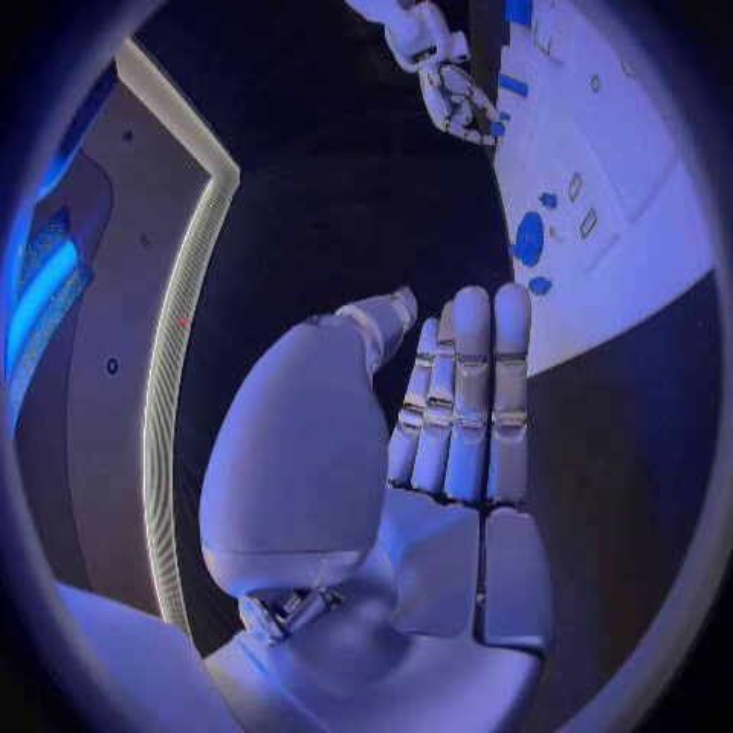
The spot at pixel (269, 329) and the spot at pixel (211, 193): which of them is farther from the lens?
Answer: the spot at pixel (211, 193)
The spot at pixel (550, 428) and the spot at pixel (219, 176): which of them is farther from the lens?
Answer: the spot at pixel (219, 176)
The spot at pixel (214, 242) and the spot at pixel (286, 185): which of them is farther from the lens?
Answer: the spot at pixel (214, 242)
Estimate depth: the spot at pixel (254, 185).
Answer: 127 cm
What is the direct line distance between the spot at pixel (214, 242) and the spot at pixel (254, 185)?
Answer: 51 cm
